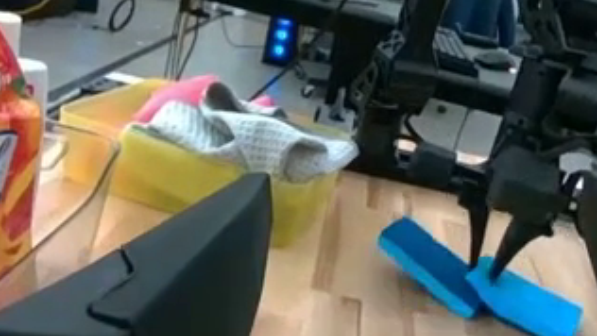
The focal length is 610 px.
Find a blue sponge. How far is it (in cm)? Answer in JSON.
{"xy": [520, 302], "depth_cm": 52.5}
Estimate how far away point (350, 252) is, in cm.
57.8
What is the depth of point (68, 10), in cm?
472.9
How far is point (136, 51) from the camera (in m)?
4.228
